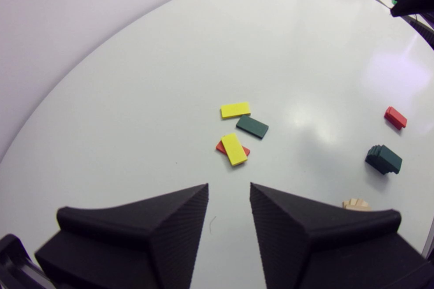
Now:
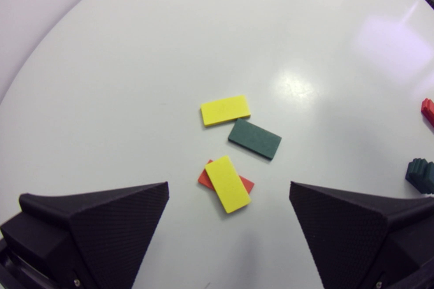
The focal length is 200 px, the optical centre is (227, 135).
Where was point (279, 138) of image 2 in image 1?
[267, 126]
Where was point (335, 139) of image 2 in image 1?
[305, 130]
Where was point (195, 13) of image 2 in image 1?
[219, 50]
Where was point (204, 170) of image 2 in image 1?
[220, 141]
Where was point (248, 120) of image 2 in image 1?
[249, 116]
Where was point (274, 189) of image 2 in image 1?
[262, 155]
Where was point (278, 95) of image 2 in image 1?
[269, 103]
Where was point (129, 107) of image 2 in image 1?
[174, 105]
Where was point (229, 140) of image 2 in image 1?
[236, 126]
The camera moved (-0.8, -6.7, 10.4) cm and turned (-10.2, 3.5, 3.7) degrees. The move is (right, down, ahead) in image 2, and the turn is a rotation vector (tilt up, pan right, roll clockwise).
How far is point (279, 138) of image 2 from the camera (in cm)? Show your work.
In image 1: (267, 126)
Lens distortion: small
Corrected for the turn = (267, 126) rotated by (10.2, -3.5, -3.7) degrees = (253, 88)
Shift in y = 88 − 138 = -50 px
Pixels from centre = 88 − 135 = -47 px
Depth = (focal length × move down − pixels from centre × move ahead) / shift = (200 × (-6.7) − (-47) × 10.4) / (-50) = (-1340 − (-488.8)) / (-50) = -851.2 / (-50) = 17.0 cm
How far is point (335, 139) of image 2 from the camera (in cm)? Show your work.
In image 1: (305, 130)
Lens distortion: too large to triangulate
Estimated depth ≈ 16.9 cm
